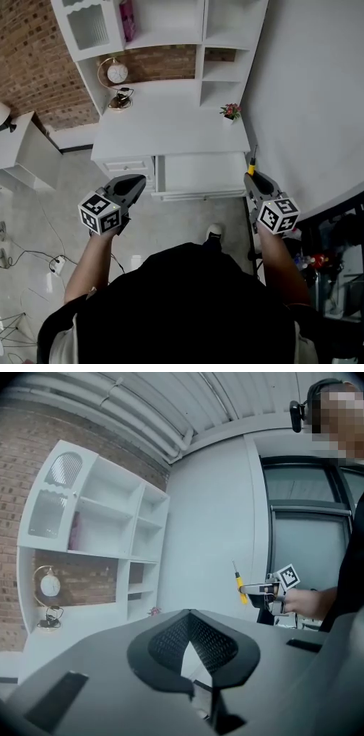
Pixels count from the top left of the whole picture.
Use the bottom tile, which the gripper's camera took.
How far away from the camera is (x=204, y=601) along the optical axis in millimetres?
875

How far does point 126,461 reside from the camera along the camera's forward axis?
922 millimetres

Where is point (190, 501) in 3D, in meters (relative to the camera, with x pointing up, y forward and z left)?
(0.574, 1.105, -0.085)

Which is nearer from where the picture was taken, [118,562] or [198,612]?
[198,612]

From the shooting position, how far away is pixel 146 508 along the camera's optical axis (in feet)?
3.619

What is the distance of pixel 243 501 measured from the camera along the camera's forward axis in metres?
0.763

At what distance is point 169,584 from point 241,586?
0.904m

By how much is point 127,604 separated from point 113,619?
0.814 feet

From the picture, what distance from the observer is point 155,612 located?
798mm

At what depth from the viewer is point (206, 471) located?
102.4cm

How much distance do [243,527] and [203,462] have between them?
0.974 m

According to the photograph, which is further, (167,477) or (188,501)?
(167,477)

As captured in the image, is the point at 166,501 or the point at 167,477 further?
the point at 167,477

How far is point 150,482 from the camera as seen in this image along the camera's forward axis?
119.5cm

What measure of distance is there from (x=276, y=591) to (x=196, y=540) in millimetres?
795

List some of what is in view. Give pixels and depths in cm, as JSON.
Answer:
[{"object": "yellow handle", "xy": [241, 588], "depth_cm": 32.3}]

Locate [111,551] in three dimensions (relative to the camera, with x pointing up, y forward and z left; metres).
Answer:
(0.023, 0.872, 0.617)

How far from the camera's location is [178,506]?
119.9 cm
